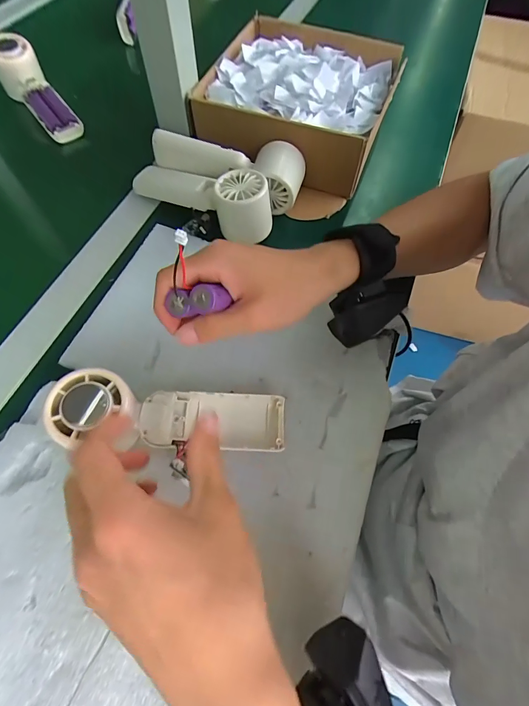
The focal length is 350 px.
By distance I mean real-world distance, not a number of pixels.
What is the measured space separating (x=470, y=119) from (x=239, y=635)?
826 millimetres

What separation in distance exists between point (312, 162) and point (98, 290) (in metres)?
0.267

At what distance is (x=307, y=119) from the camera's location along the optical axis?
0.392 metres

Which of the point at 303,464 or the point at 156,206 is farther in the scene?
the point at 156,206

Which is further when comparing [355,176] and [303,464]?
[355,176]

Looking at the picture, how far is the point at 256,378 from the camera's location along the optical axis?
306 millimetres

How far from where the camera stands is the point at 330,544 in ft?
0.822

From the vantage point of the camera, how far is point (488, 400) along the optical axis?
277 millimetres

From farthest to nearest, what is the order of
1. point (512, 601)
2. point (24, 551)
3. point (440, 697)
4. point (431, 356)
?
point (431, 356) → point (440, 697) → point (24, 551) → point (512, 601)

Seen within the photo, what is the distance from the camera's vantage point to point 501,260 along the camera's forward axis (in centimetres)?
30.7

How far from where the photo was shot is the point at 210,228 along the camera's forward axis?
0.380 metres

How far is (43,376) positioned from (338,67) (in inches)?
19.75

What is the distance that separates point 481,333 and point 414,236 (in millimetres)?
1050

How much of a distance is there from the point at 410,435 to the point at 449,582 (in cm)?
16.5

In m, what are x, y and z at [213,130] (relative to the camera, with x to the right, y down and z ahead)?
(-0.058, -0.255, 0.403)

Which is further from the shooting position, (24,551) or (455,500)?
(455,500)

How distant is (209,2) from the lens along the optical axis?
0.779m

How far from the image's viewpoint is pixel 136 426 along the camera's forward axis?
10.19 inches

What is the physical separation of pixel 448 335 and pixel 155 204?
1109 mm

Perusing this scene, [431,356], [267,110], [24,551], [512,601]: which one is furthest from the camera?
[431,356]

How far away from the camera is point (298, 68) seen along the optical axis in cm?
41.3

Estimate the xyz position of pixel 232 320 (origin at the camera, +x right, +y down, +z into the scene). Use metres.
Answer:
(-0.021, -0.021, 0.232)

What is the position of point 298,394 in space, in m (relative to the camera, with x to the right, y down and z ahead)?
(0.029, 0.036, 0.306)
